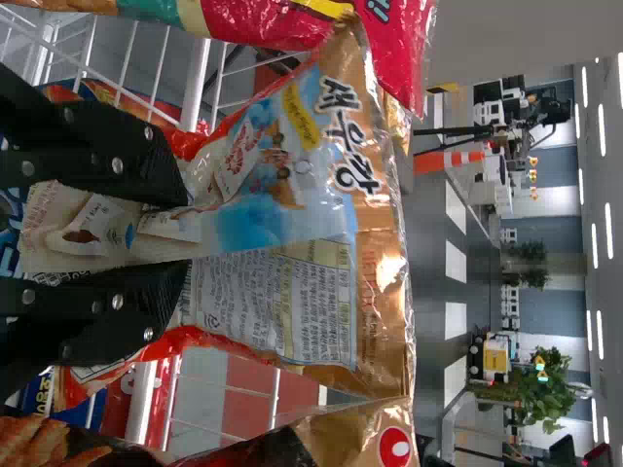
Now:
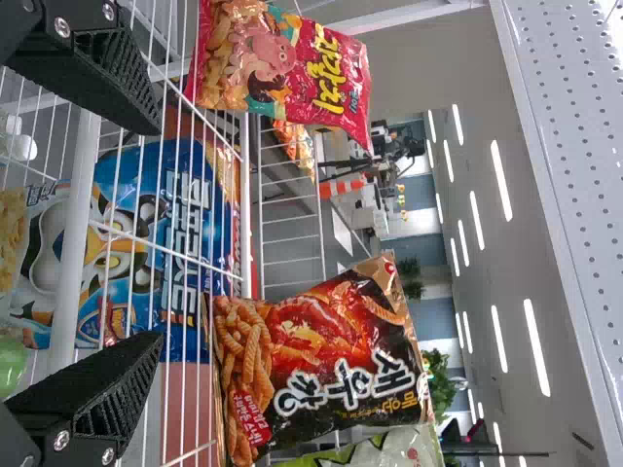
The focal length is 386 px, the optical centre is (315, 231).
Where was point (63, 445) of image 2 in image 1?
on the gripper
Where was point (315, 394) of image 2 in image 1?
out of view
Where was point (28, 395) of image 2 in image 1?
on the gripper
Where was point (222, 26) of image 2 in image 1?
out of view
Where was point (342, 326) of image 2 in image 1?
out of view
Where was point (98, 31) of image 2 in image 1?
moved
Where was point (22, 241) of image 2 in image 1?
out of view
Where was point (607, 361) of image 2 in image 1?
out of view
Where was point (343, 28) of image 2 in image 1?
out of view
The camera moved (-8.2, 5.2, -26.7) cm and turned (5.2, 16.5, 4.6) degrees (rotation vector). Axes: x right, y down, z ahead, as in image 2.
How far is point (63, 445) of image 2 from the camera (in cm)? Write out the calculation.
Match in image 1: it moves with the camera, so can't triangulate
Depth: about 8.4 cm
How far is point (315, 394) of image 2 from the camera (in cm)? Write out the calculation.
Match in image 1: out of view, so can't triangulate
Depth: about 34.9 cm
